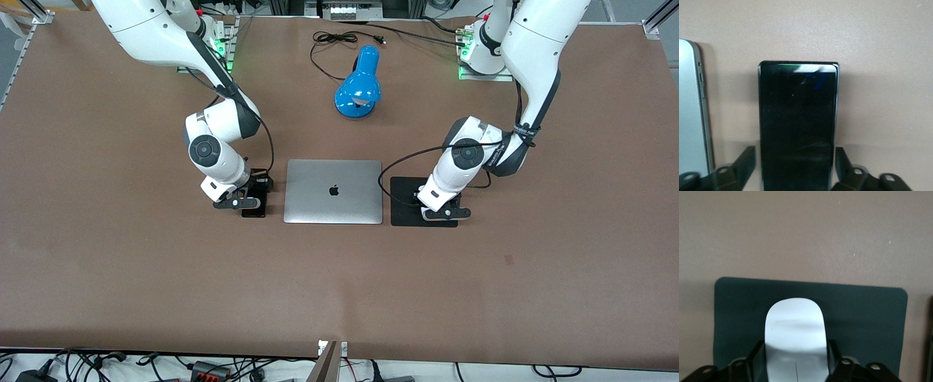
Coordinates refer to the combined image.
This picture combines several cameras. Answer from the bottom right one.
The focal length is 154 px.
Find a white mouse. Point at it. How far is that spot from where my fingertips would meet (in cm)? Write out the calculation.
Where the fingertips would meet: pixel (797, 346), depth ≈ 16.4 cm
White mouse: pixel (795, 330), depth ≈ 14.6 cm
Ahead = object depth - fingertip depth = 14.6 - 16.4 = -1.8 cm
Right of the fingertips ≈ -0.1 cm
Down from the fingertips ≈ -2.2 cm
Straight-line distance = √(ahead² + right² + down²) = √((-1.8)² + (-0.1)² + (-2.2)²) = 2.8 cm
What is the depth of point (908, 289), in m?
0.16
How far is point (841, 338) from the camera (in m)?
0.17
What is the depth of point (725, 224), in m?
0.15
